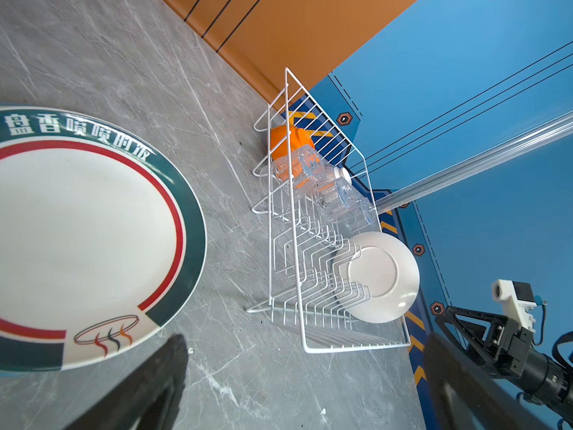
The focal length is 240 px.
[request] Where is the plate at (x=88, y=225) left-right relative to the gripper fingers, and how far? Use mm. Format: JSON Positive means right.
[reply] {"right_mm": -200}
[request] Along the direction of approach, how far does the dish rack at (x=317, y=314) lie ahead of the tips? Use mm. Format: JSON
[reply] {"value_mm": 262}
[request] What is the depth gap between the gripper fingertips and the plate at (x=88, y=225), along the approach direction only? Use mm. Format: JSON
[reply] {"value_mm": 135}
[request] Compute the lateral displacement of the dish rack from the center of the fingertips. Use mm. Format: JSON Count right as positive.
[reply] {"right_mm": 22}
